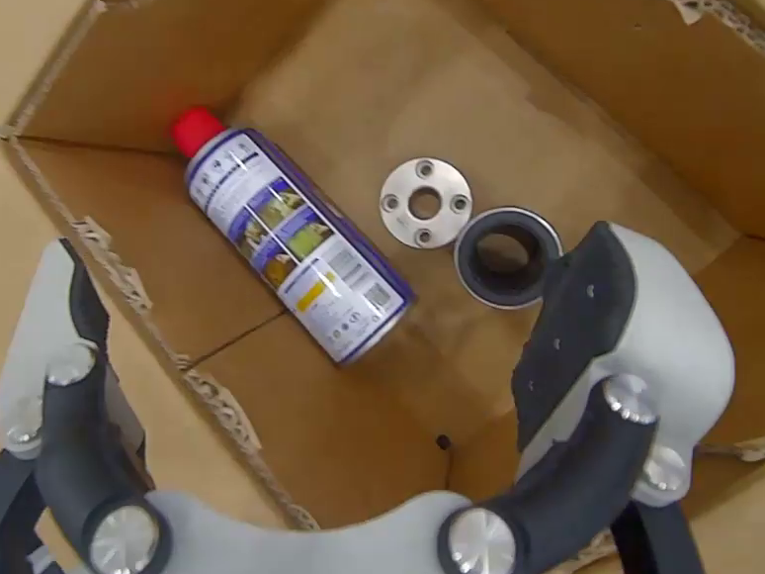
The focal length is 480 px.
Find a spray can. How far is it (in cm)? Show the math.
Pixel: (292, 241)
Endpoints: (247, 261), (317, 194)
Apparent size = √((317 - 247)² + (261 - 194)²) = 97 px
Real size ≈ 6.0 cm
Depth = focal length · real size / apparent size = 480 · 6.0 / 97 = 29.7 cm
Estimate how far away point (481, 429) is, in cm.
30.7
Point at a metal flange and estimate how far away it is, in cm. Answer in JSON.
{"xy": [425, 203], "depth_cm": 30.3}
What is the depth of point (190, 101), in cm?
32.3
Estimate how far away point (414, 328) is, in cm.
31.9
